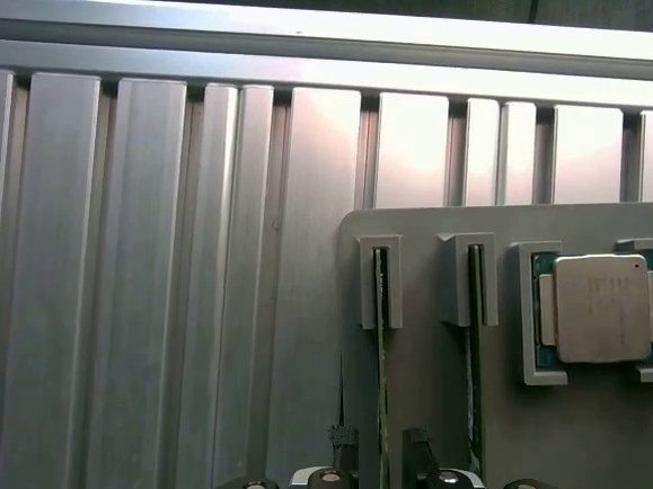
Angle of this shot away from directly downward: 8 degrees
